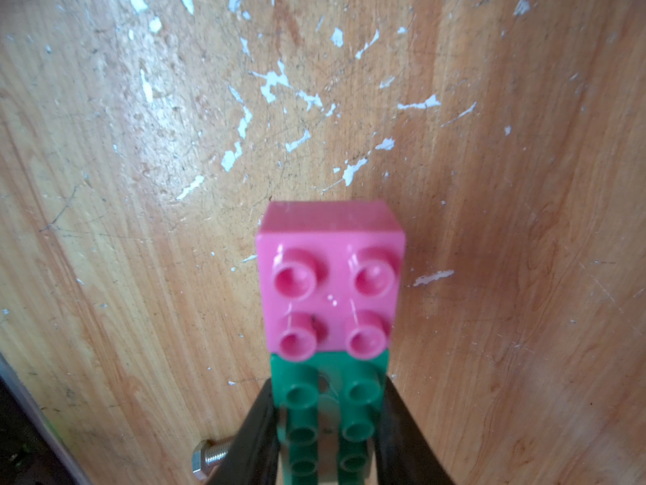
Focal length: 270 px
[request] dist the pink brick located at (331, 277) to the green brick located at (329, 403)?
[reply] 3.8 cm
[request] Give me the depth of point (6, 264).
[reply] 16.2 cm
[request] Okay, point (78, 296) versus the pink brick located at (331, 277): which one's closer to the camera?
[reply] the pink brick located at (331, 277)
